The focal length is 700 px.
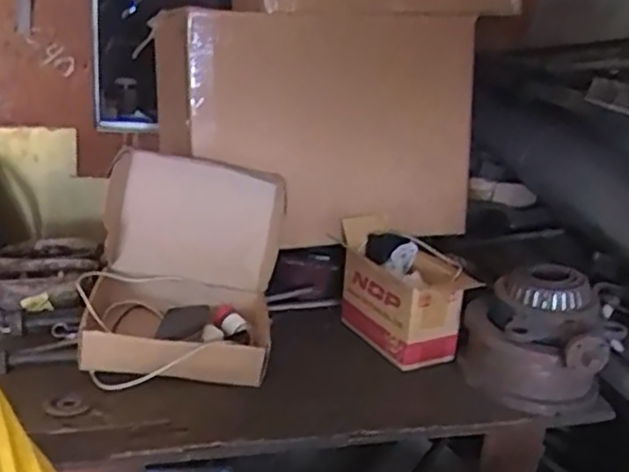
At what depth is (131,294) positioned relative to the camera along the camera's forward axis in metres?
1.162

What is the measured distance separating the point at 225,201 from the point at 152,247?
0.491ft

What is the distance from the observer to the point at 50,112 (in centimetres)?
170.7

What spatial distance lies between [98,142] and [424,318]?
1.035 meters

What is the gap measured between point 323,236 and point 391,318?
0.208m

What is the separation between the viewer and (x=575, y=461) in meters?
1.427

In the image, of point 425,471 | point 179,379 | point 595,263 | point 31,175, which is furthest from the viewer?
point 31,175

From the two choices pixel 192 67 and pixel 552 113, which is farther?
pixel 552 113

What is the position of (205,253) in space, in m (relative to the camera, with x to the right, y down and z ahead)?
(-0.189, 0.030, 1.208)

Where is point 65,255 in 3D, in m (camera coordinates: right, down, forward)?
(-0.514, 0.041, 1.446)

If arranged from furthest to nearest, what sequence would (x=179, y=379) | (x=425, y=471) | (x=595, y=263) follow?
(x=595, y=263) → (x=425, y=471) → (x=179, y=379)

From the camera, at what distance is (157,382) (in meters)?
1.021

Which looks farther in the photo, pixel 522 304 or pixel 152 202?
pixel 152 202

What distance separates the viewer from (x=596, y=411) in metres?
1.087

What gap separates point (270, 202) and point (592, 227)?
732 millimetres

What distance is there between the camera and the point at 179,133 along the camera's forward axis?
1251mm

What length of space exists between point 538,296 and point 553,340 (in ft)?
0.223

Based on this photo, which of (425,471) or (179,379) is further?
(425,471)

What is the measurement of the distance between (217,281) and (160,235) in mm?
130

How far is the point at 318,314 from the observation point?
1.370 m

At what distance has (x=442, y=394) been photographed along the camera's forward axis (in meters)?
1.153

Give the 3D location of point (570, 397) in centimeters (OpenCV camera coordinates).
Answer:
(37.6, 23.7, 102.0)

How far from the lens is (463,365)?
3.747ft
